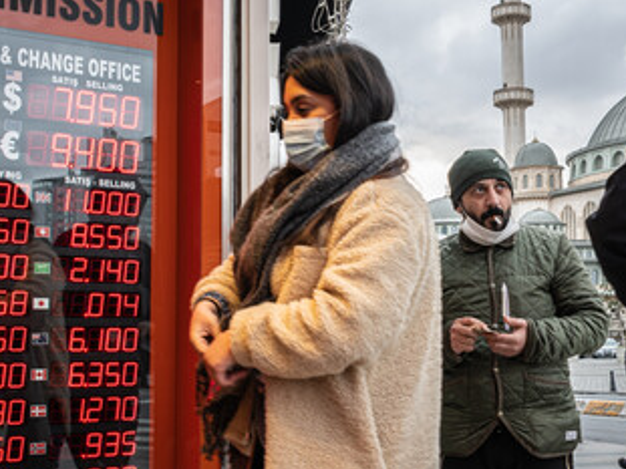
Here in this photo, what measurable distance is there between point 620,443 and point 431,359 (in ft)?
36.6

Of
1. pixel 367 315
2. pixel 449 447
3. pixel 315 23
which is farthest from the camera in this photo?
pixel 315 23

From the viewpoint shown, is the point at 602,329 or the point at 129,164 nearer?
the point at 602,329

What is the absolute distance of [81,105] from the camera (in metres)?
3.91

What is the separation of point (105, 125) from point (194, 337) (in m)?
1.96

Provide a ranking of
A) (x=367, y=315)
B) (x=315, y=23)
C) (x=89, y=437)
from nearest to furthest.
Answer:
(x=367, y=315)
(x=89, y=437)
(x=315, y=23)

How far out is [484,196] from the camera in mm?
3460

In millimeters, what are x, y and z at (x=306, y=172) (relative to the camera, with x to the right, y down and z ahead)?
(-14, -156, 2327)

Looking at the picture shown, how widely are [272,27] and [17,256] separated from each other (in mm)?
1509

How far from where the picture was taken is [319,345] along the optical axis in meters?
1.93

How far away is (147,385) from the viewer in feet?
12.7

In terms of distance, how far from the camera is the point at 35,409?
143 inches

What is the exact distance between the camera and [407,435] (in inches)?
81.5

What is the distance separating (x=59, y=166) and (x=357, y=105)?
192 cm

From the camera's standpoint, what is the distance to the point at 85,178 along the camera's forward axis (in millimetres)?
3860

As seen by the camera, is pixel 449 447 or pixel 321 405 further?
pixel 449 447

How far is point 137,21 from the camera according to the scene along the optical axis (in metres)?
4.08

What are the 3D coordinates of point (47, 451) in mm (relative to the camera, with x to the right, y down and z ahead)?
(-1021, 840, 3659)

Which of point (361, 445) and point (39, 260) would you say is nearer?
point (361, 445)

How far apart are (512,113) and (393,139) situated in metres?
67.8

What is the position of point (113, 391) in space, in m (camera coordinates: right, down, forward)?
(-0.80, 0.63, 3.80)

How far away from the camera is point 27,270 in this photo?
3.68m

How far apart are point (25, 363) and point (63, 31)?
4.48ft
